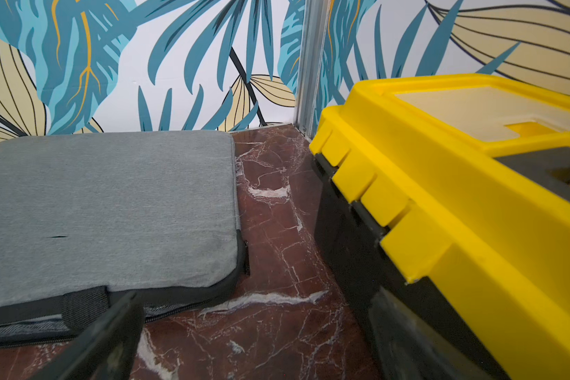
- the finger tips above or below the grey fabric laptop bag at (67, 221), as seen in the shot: below
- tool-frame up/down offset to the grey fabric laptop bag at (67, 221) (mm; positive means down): 77
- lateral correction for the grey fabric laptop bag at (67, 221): left
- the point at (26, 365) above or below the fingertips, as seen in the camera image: below
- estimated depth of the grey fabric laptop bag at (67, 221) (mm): 262
